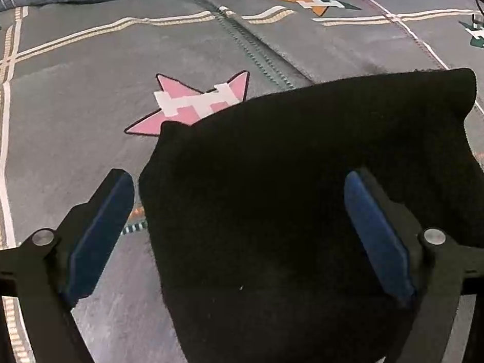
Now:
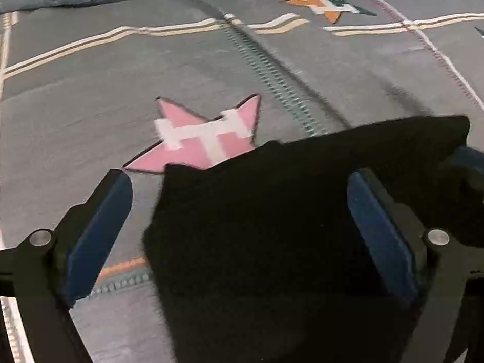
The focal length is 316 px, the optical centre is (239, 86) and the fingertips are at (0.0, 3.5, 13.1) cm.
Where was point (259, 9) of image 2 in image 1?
[252, 4]
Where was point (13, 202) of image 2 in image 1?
[20, 166]
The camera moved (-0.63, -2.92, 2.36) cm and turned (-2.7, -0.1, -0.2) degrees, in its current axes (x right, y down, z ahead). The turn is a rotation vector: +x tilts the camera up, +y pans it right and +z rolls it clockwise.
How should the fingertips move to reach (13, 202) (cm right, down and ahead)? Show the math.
Match in image 1: (20, 166)
Lens distortion: too large to triangulate
Estimated depth ≈ 15.4 cm
Right of the camera ≈ -14.5 cm
Down from the camera ≈ 7.4 cm
From the fingertips = (right, down, depth) - fingertips = (-14.5, 7.4, 15.4) - (0.0, 3.5, 13.1) = (-14.5, 3.9, 2.3) cm
If I closed now, would that point be between the fingertips? no
